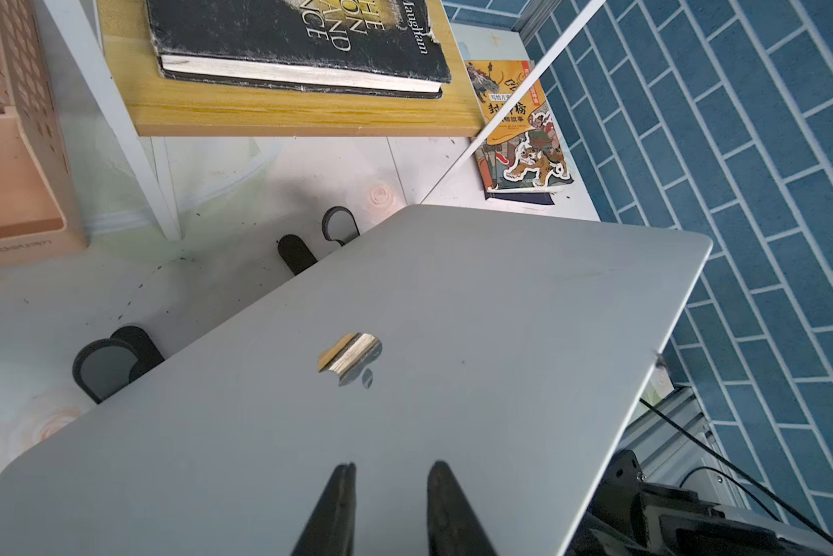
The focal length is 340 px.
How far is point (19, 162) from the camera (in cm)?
26.4
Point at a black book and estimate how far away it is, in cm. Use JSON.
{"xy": [306, 20], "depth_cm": 24.8}
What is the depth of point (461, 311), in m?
0.181
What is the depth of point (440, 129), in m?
0.305
